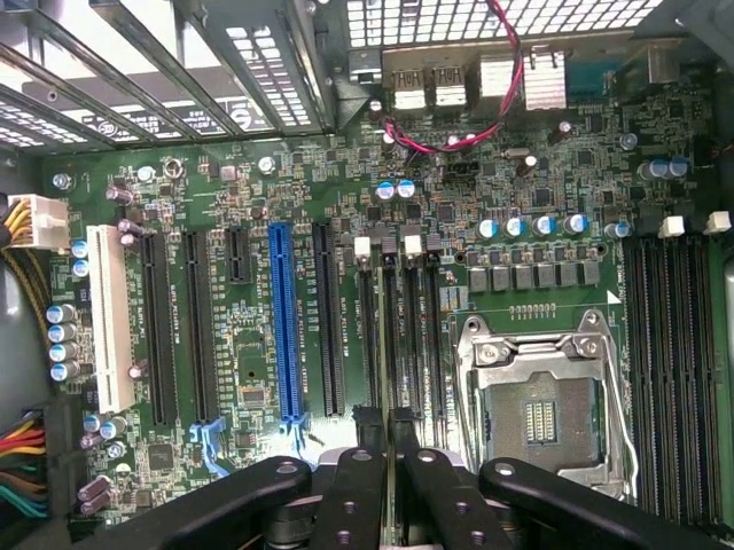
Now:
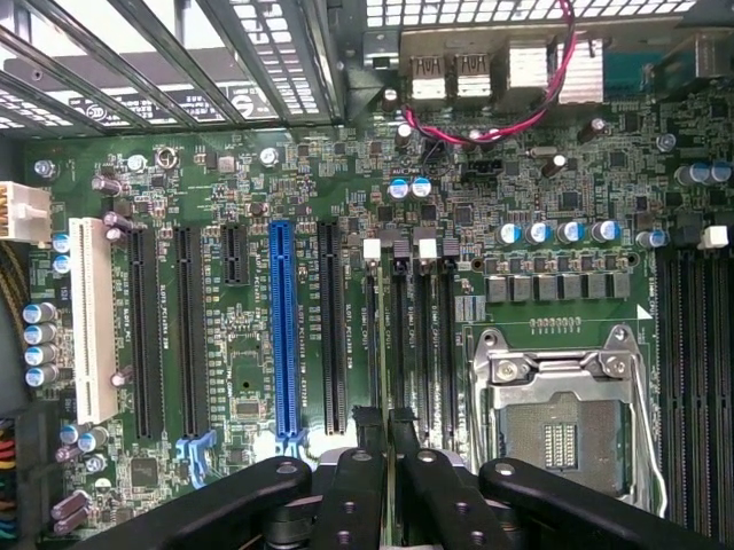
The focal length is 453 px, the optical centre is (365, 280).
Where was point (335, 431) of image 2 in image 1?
[334, 413]
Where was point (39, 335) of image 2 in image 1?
[62, 333]
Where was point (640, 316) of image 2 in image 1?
[610, 301]
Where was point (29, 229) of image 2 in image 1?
[50, 237]
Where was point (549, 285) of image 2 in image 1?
[526, 275]
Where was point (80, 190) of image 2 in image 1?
[95, 200]
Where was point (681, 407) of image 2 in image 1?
[650, 382]
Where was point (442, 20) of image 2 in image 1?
[418, 39]
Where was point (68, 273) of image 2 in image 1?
[86, 276]
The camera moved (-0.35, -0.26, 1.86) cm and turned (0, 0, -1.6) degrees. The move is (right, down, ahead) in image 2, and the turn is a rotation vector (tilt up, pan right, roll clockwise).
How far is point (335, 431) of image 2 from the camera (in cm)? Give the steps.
Same point in image 1: (334, 413)
Lens distortion: small
Corrected for the turn = (334, 413) rotated by (0, 0, 1.6) degrees = (330, 412)
Parallax in y = 412 − 431 = -19 px
Pixels from centre = 412 − 280 = 132 px
Depth = (focal length × move down − pixels from centre × move ahead) ÷ parallax = (453 × (-0.26) − 132 × 1.86) ÷ (-19) = (-117.78 − 245.52) ÷ (-19) = -363.3 ÷ (-19) = 19.1 cm
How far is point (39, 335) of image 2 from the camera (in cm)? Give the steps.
Same point in image 1: (62, 333)
Lens distortion: small
Corrected for the turn = (62, 333) rotated by (0, 0, 1.6) degrees = (61, 325)
Parallax in x = 61 − 39 = 22 px
Pixels from centre = 61 − 365 = -304 px
Depth = (focal length × move right − pixels from centre × move ahead) ÷ parallax = (453 × (-0.35) − (-304) × 1.86) ÷ 22 = (-158.55 − (-565.44)) ÷ 22 = 406.89 ÷ 22 = 18.5 cm
